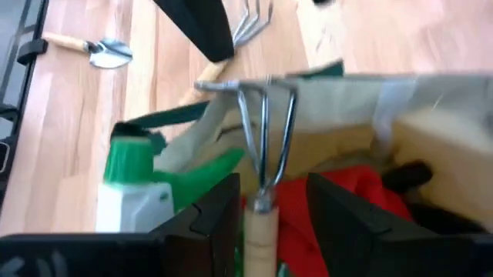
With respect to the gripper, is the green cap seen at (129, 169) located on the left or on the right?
left
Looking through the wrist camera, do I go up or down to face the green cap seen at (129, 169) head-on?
up
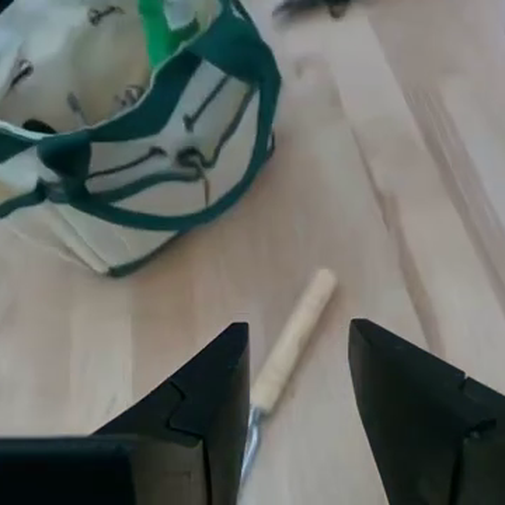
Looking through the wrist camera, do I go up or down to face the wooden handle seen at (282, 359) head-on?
down
